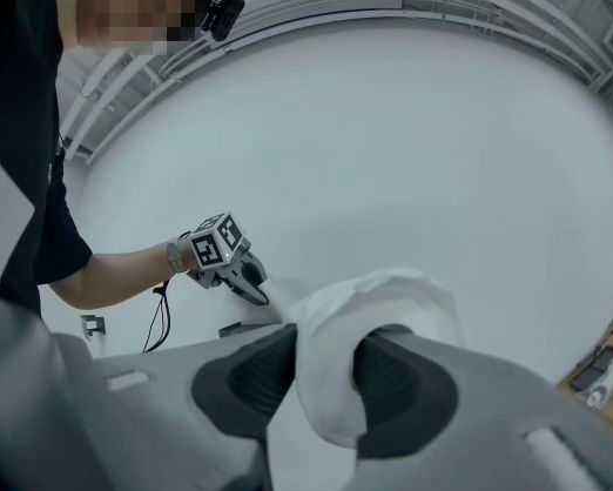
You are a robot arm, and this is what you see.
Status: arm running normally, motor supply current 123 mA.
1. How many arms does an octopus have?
Eight
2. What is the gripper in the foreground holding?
A soft white, bag-like item
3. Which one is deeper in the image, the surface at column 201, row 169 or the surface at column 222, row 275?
The surface at column 201, row 169, by depth.
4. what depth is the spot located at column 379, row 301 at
That's 9.1 cm.
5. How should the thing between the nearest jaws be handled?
Grip it gently by its edge and move slowly so it doesn't tear or crumple.
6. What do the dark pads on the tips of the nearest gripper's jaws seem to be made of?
They look like ridged black rubber or soft plastic.
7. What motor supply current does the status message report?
123 mA
